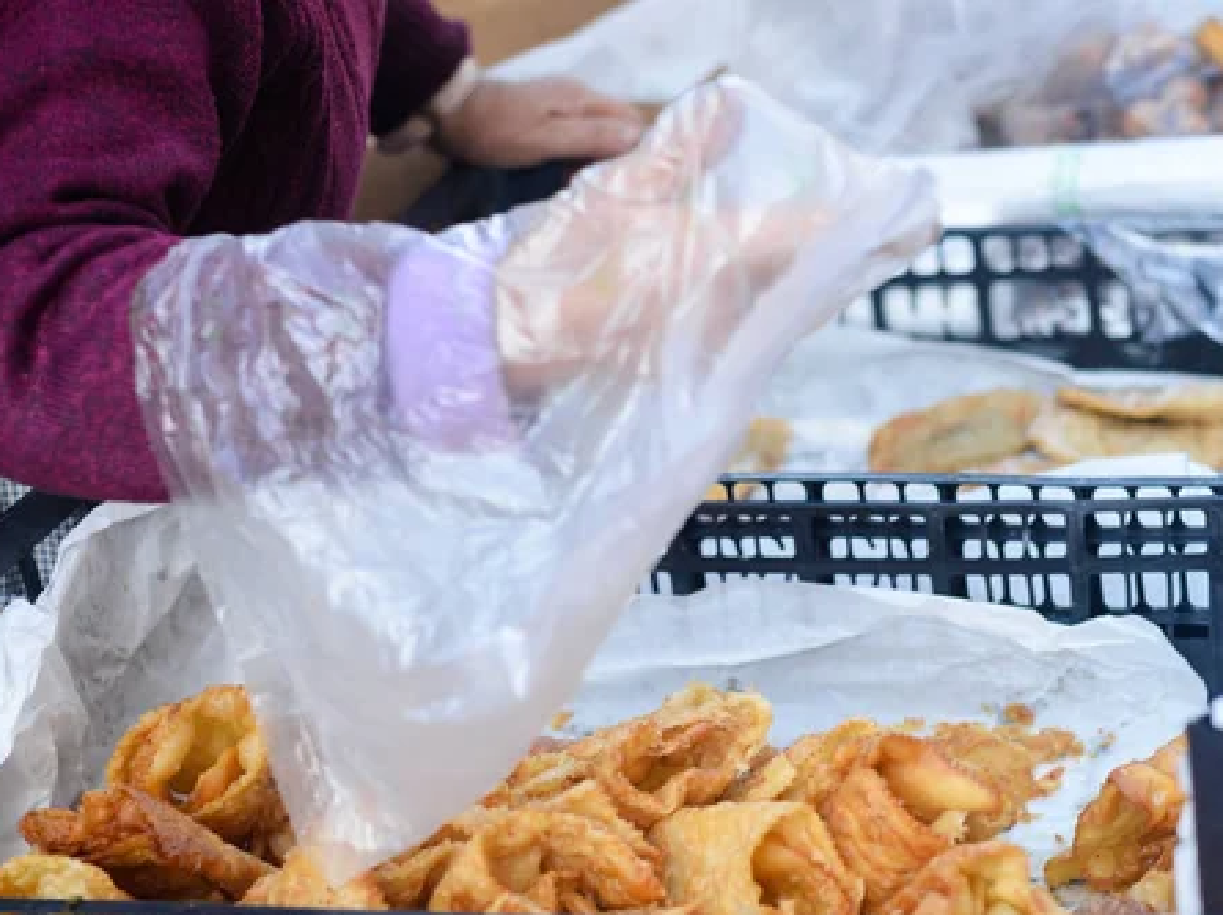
Based on the photo, the length of the fried snack piece near (652, 757) is estimated at 0.13 meters.
The plastic wrapper near (548, 465) lies at roughly 1.25 meters from the camera.
From the viewpoint of this photo, the baked pastry on paper near (147, 847) is 1.40 meters away.
